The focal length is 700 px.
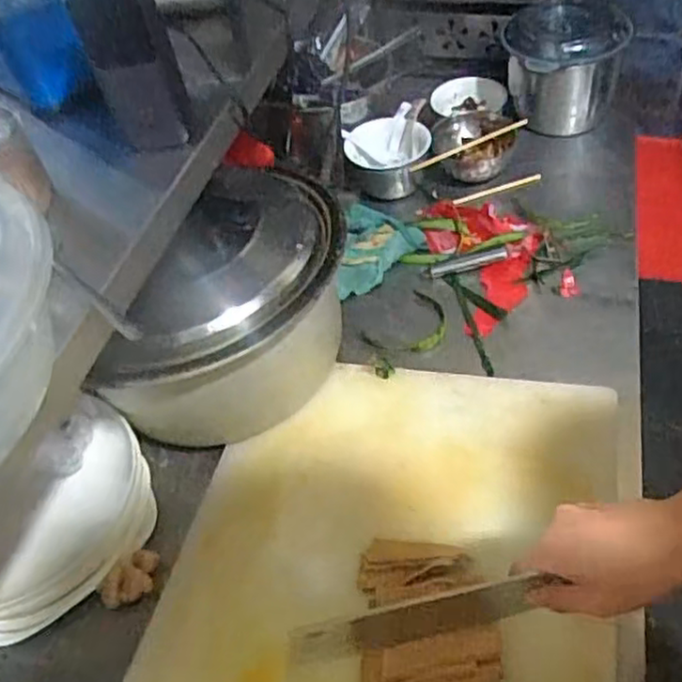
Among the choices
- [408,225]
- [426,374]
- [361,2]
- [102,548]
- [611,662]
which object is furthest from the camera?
[361,2]

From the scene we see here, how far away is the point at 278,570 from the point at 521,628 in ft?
0.764

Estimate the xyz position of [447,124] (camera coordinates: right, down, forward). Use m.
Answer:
(0.156, -0.313, 0.992)

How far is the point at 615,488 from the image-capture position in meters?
0.655

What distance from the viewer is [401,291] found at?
869 millimetres

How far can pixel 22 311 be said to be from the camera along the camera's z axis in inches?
14.77

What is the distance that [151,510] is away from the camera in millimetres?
700

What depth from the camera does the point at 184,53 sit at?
0.650 m

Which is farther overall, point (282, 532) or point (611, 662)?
point (282, 532)

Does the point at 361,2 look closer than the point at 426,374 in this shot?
No

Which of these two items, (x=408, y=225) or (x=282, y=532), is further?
(x=408, y=225)

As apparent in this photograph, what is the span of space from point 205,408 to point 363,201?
0.429m

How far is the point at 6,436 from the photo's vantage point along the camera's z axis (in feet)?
1.305

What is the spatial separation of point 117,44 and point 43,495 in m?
0.410

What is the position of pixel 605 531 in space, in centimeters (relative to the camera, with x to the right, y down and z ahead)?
(16.6, 11.9, 42.2)

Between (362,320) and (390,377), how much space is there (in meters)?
0.118

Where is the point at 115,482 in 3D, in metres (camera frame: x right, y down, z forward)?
(-0.211, 0.134, 0.693)

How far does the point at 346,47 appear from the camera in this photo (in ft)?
3.455

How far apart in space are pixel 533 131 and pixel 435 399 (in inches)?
19.33

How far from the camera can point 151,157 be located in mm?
603

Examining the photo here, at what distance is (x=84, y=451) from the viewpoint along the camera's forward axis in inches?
27.63

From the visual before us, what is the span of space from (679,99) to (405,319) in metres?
1.857

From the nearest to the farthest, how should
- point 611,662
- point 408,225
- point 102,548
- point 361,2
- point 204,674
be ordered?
point 611,662, point 204,674, point 102,548, point 408,225, point 361,2
